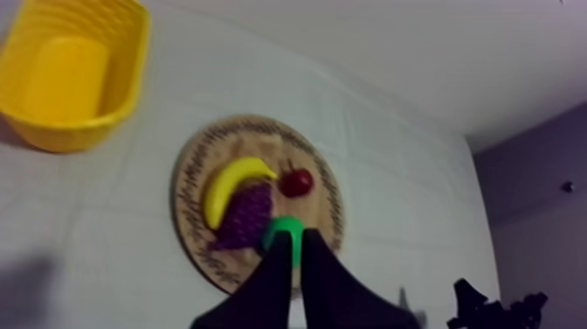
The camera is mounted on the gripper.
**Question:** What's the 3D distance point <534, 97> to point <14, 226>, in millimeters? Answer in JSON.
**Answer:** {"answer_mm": 1449}

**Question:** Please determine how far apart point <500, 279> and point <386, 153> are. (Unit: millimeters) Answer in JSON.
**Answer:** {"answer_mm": 913}

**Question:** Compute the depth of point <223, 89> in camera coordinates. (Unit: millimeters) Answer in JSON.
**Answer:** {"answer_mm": 596}

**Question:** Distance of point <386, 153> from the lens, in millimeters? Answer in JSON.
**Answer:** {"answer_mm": 843}

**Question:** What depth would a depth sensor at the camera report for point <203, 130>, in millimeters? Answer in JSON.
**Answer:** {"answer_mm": 526}

